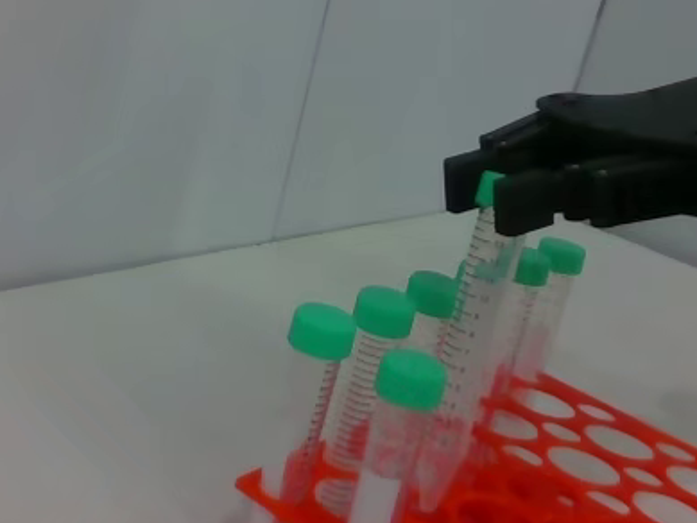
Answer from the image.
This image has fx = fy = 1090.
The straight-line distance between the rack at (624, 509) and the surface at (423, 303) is 11.8 cm.
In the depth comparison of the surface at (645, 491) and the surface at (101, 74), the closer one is the surface at (645, 491).
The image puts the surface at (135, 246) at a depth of 66.4 cm.
